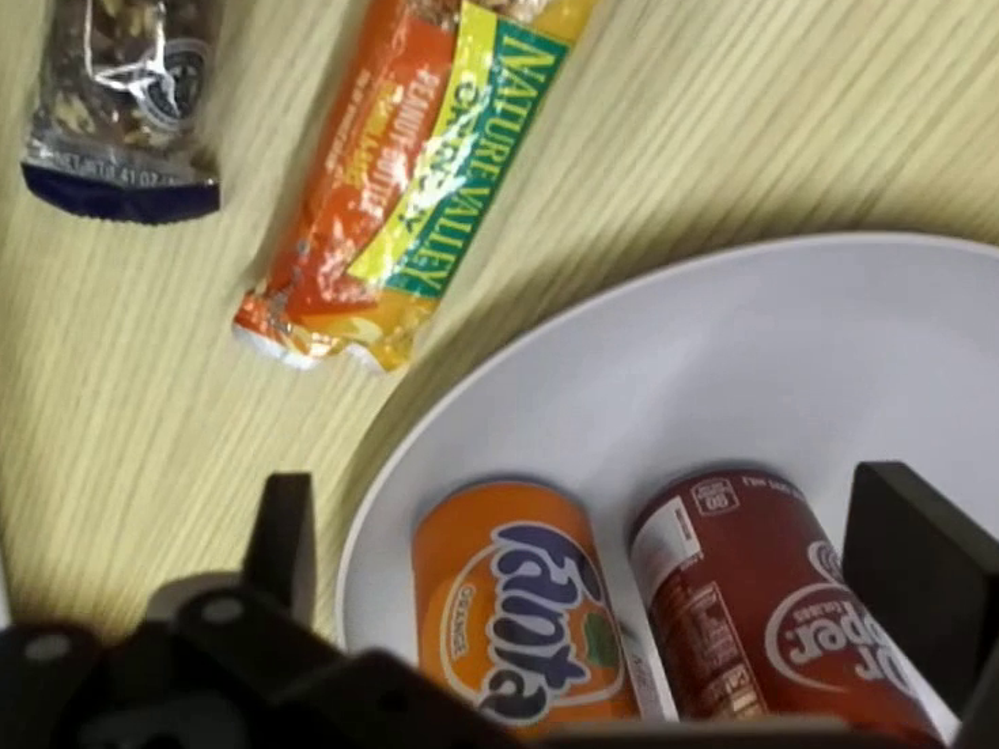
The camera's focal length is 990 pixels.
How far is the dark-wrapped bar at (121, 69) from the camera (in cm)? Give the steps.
Physical size ≈ 3.6 cm
Edges: (41, 69), (211, 71)
Size in the image = √((211 - 41)² + (71 - 69)²) = 170 px
Distance = focal length · physical size / size in the image = 990 · 3.6 / 170 = 21.0 cm
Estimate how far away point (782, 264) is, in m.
0.255
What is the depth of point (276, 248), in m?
0.245
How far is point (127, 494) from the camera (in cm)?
30.2
